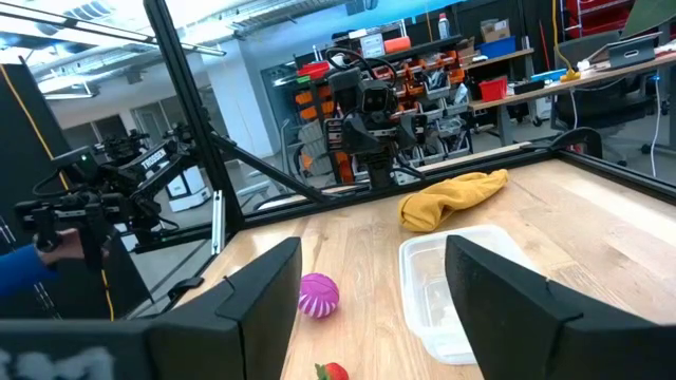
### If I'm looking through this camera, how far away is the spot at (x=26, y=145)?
1.828 m

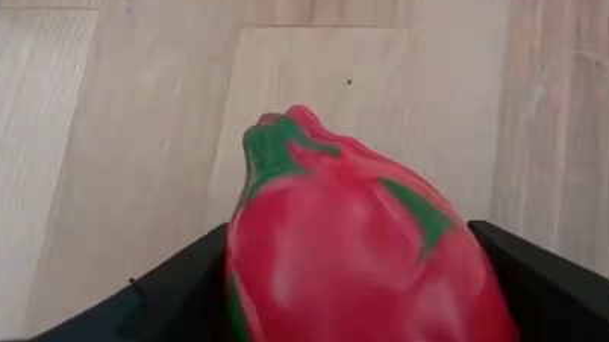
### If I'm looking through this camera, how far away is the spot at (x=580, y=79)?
0.113 m

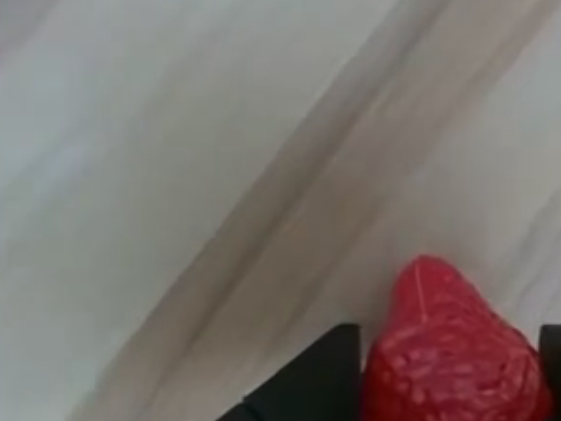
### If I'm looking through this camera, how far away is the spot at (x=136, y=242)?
0.101 m

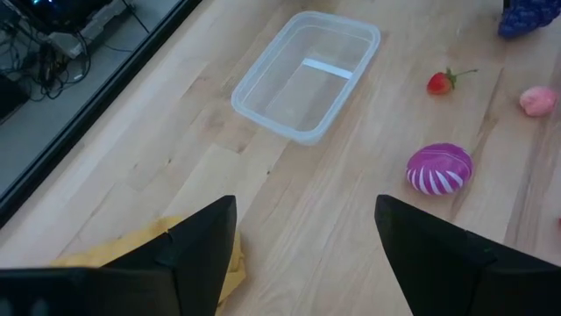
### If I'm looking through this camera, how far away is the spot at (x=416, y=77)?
0.351 m

